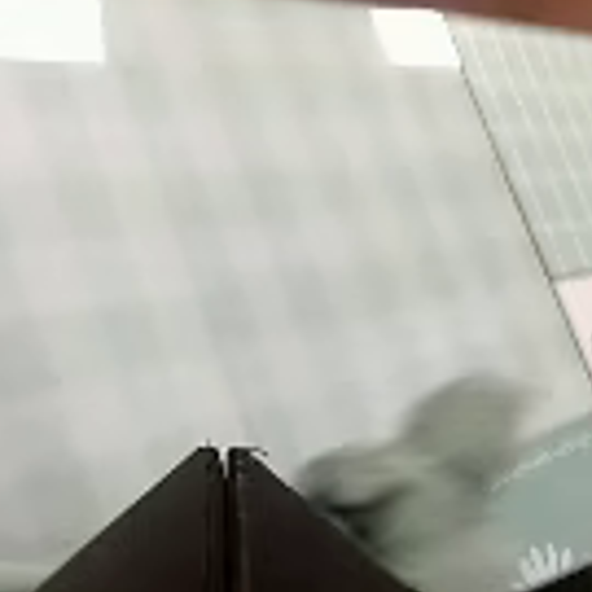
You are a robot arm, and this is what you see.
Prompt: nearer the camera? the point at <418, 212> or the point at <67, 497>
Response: The point at <67, 497>.

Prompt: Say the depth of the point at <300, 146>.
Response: About 0.742 m.

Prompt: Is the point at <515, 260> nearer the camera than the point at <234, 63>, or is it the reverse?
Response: The point at <234, 63>.

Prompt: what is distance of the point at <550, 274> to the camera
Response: About 0.911 m.

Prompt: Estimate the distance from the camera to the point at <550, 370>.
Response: About 0.857 m.

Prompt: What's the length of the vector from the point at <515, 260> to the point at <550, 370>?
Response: About 0.096 m.

